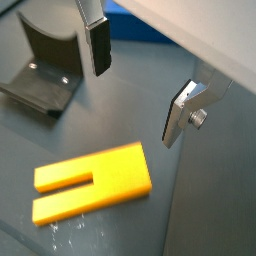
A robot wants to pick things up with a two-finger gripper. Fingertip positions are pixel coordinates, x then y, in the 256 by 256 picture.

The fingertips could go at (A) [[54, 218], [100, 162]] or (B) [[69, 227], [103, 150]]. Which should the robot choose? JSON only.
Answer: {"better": "B", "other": "too_narrow"}

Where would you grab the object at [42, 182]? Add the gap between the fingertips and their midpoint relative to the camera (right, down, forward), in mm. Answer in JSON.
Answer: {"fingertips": [[91, 152], [98, 221]], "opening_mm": 76, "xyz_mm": [-43, 59, 220]}

